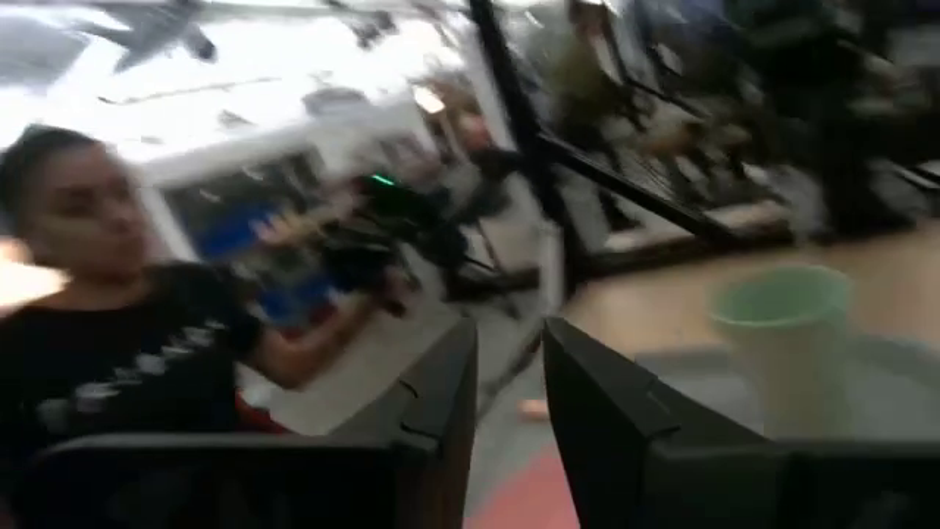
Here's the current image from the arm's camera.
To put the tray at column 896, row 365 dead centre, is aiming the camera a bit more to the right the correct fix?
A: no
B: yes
B

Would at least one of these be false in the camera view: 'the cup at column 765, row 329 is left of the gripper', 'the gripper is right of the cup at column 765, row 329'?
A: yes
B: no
A

